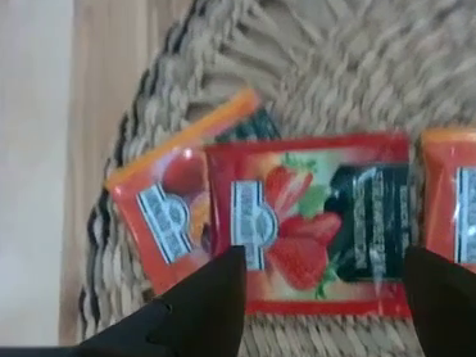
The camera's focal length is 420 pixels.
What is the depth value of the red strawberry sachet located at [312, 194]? approximately 14.9 cm
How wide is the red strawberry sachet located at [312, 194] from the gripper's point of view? approximately 7.2 cm
